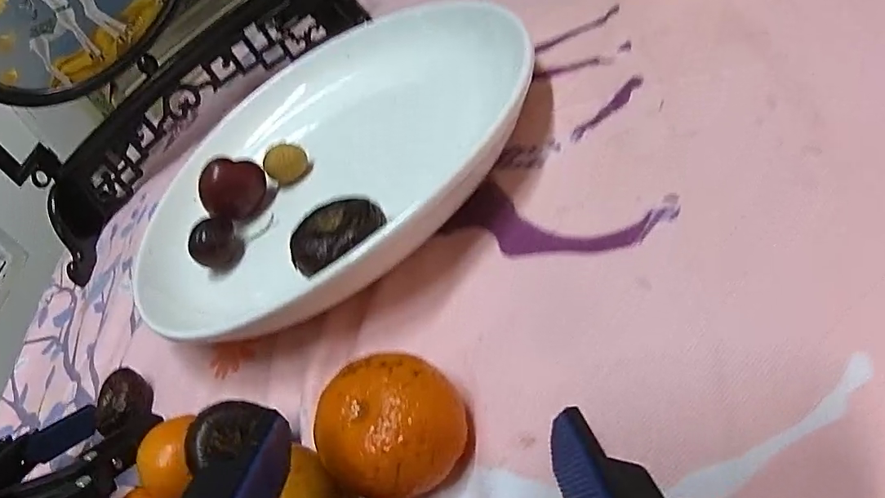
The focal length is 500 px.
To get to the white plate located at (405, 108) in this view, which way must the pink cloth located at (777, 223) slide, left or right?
left
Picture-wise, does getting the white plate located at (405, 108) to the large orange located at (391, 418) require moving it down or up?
down
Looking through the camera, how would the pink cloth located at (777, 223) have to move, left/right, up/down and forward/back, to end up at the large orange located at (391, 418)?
left 12.3 centimeters; down 5.6 centimeters; back 0.2 centimeters
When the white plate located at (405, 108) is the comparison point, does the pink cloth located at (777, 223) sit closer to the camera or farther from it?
closer
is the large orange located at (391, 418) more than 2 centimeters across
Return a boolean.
true
